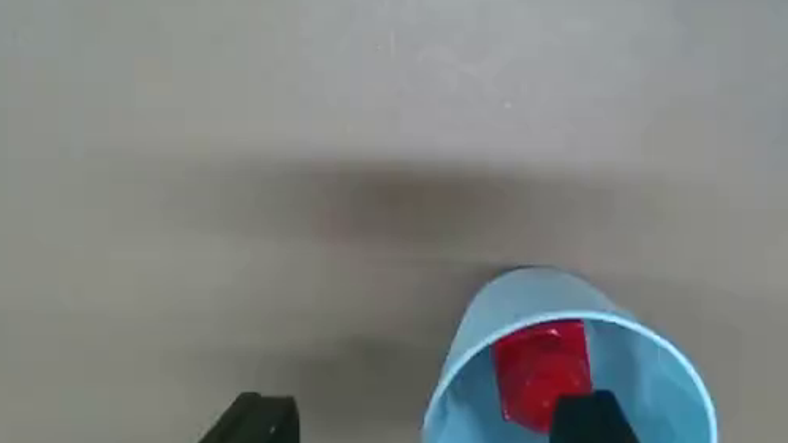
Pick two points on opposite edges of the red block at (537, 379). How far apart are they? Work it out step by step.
Real span ≈ 2.8 cm
Endpoints: (498, 385), (589, 372)
Span in the image = √((589 - 498)² + (385 - 372)²) = 92 px
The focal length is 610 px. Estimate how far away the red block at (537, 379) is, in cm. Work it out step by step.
Depth = focal length · real span / span in the image = 610 · 2.8 / 92 = 18.6 cm
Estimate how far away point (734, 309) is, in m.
0.237
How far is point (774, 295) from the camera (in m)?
0.237
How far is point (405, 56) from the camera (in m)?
0.217
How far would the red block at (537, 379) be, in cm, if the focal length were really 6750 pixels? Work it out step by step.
Depth = focal length · real span / span in the image = 6750 · 2.8 / 92 = 205.4 cm
